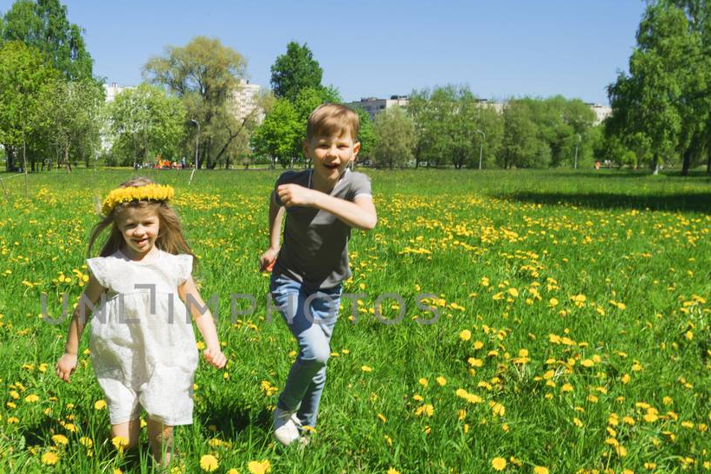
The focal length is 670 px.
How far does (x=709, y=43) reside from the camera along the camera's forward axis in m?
39.4

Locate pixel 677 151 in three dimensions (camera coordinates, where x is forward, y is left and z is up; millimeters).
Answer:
(60055, -25097, 6508)

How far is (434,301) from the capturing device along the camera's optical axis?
21.9ft

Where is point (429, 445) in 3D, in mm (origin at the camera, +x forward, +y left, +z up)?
(3674, -387, -1140)

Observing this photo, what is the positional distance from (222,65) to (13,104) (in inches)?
1046

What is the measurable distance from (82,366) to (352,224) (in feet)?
7.62

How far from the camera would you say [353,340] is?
5461mm

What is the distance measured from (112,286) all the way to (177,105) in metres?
65.5

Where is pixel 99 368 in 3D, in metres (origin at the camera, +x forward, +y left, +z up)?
(3.11, 1.27, -0.65)

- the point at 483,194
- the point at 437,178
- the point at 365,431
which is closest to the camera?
the point at 365,431

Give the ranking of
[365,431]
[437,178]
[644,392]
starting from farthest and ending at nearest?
[437,178], [644,392], [365,431]

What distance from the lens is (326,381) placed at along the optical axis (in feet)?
15.2

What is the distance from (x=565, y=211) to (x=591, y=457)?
14.4 m

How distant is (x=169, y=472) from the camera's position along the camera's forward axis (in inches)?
118

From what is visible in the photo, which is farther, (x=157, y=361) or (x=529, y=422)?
(x=529, y=422)

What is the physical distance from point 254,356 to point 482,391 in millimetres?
1678

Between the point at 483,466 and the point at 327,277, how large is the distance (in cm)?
132

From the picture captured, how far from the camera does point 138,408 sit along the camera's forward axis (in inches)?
127

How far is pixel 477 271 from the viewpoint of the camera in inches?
327

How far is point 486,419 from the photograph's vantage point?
4037 mm

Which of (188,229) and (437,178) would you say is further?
(437,178)

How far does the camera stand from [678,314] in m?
6.91
